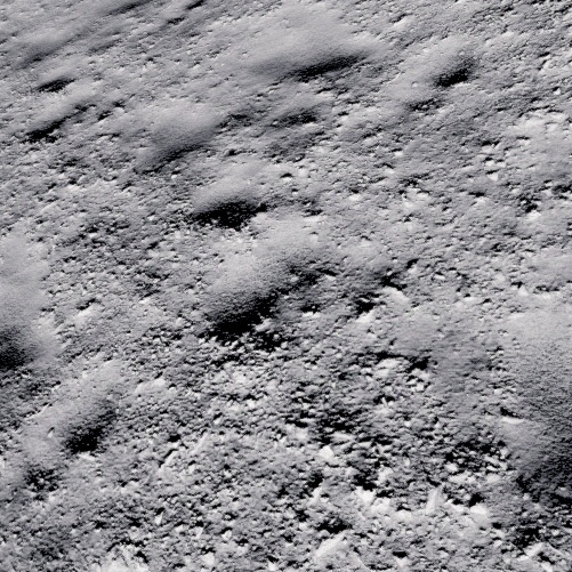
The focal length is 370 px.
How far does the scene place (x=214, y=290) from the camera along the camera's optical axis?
2.86 metres

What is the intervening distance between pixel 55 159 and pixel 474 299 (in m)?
4.71

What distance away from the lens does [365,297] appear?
249 centimetres

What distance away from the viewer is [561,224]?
7.81 feet

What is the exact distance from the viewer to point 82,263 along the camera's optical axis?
11.2 ft

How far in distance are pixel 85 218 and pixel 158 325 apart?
166cm

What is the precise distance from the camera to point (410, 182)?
2.87m

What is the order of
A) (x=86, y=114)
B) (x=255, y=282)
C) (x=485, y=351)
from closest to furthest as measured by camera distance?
(x=485, y=351), (x=255, y=282), (x=86, y=114)

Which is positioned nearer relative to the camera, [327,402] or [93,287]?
[327,402]

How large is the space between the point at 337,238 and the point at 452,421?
1474 millimetres

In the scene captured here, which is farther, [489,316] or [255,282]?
[255,282]

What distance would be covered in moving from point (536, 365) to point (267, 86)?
3.62m

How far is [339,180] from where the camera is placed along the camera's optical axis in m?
3.07

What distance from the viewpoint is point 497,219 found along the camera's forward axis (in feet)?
8.25

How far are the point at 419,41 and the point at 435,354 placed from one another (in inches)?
123

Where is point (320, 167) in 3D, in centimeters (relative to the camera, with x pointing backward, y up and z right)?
(-320, 102, 30)

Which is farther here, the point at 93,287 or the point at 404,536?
the point at 93,287

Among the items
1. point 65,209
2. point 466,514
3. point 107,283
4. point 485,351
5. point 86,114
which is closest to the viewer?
point 466,514

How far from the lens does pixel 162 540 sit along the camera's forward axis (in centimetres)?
208

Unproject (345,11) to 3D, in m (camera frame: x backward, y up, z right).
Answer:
(-4.18, 3.04, 0.66)

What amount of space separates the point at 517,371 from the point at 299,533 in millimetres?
1504

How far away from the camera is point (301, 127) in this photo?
352 centimetres

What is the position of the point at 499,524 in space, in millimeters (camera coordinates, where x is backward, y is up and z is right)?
(-1724, -1165, 1041)
